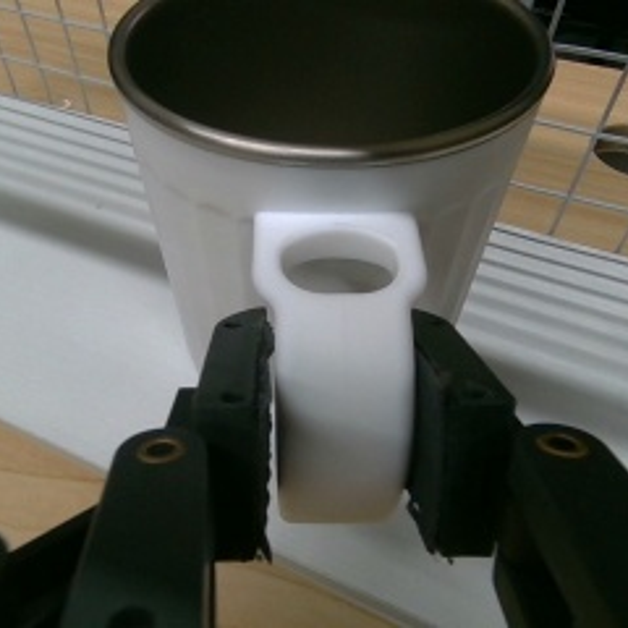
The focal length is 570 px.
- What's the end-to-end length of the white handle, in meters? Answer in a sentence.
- I'd guess 0.044 m.
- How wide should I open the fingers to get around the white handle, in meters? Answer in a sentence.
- I'd put it at 0.017 m.
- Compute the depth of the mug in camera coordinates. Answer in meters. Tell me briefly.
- Close to 0.083 m.
